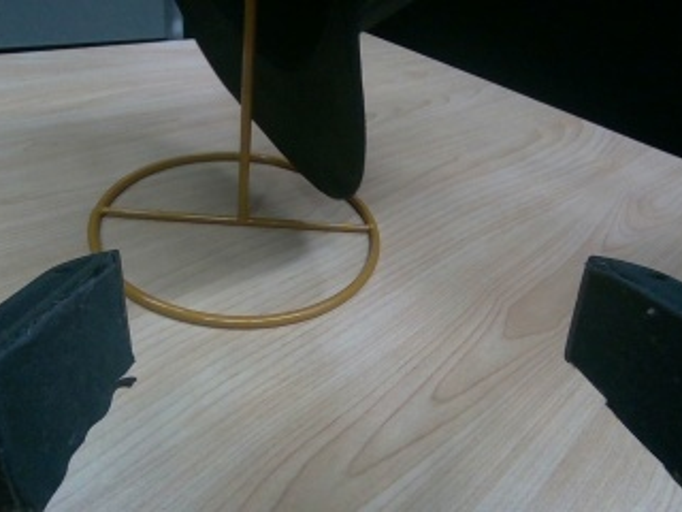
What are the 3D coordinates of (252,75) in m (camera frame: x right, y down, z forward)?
(-0.042, -0.084, 0.214)

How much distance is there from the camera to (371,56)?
587 millimetres

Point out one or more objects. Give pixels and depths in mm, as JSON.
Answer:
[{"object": "cap", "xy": [301, 97], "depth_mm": 195}, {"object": "stand", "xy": [244, 220], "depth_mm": 260}]

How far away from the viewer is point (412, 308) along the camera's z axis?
234 mm

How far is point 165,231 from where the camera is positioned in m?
0.24

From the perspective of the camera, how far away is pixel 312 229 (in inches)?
10.63

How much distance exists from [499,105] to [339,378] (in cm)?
42.0

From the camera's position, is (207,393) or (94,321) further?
(207,393)

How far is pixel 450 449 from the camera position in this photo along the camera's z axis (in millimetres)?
176

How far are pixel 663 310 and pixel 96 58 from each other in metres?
0.50

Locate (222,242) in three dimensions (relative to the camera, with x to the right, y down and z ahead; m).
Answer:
(-0.064, -0.007, 0.247)

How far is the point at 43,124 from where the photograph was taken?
0.32 metres

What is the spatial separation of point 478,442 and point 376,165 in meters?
0.22

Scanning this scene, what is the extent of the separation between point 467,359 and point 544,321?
0.189ft

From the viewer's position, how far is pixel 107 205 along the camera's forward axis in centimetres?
24.9

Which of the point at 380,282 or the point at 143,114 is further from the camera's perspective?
the point at 143,114

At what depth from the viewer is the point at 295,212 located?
282 mm

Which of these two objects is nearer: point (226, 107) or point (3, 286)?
point (3, 286)
